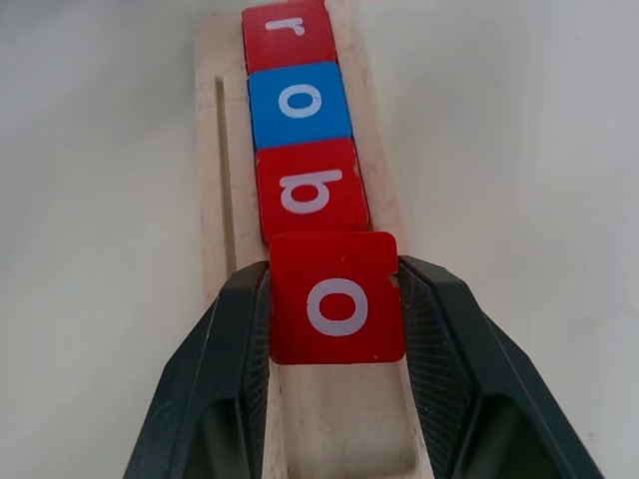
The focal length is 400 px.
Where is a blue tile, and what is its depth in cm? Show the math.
Location: (312, 114)
Opposite edges: (251, 111), (344, 97)
Size in the image = √((344 - 251)² + (111 - 97)²) = 94 px
Real size ≈ 3.0 cm
Depth = focal length × real size / size in the image = 400 × 3.0 / 94 = 12.8 cm
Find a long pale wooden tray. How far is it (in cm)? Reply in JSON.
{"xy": [340, 421], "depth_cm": 10.6}
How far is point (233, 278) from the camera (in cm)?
9.5
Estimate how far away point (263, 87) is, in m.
0.129
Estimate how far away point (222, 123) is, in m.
0.135
